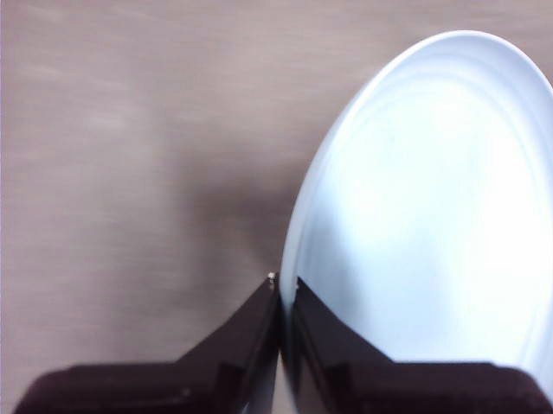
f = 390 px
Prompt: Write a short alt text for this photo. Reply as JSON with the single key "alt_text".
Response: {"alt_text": "A black gripper at the rim of a pale, rounded dish above a blurry brownish surface"}

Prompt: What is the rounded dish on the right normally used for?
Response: It is normally used for holding or serving food.

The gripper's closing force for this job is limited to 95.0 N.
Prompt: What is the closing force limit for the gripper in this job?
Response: The closing force limit is 95.0 N.

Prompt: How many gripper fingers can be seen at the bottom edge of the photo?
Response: Two gripper fingers can be seen.

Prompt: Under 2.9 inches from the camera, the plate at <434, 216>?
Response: No.

